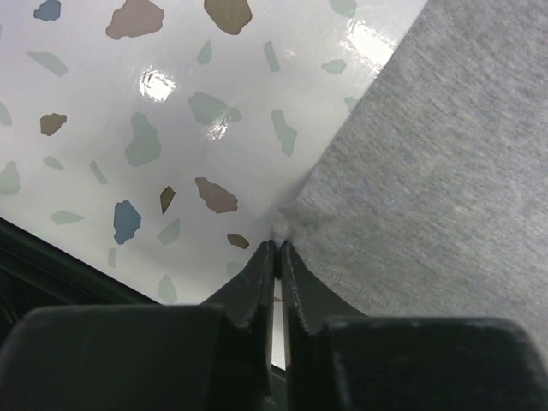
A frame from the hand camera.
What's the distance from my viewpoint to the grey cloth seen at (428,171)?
Approx. 13.8 centimetres.
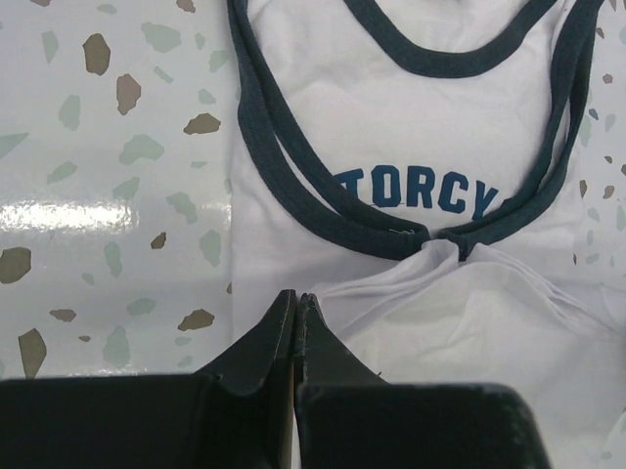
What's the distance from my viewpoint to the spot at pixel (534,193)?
Approx. 26.4 centimetres.
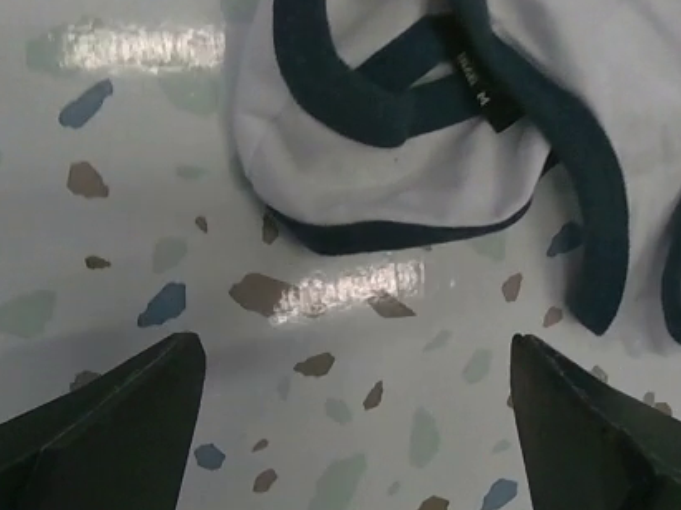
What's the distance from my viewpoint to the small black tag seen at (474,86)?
Approx. 20.1 centimetres.
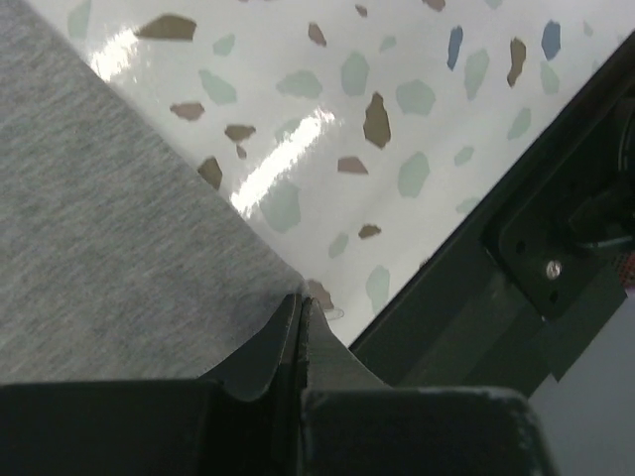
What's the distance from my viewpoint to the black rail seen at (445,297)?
Approx. 18.3 centimetres.
